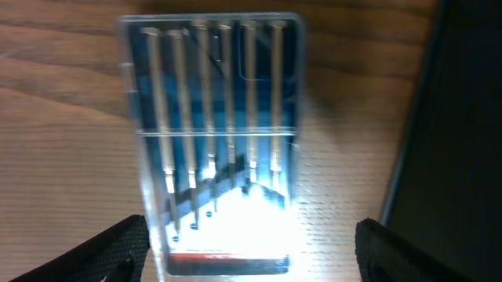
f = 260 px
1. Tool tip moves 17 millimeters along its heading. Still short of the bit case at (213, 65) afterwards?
yes
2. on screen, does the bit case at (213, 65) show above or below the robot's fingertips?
above
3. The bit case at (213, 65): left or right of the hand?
left
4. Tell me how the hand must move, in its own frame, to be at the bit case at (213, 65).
16 millimeters left, then 54 millimeters up, then 40 millimeters forward
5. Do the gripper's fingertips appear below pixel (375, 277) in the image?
no
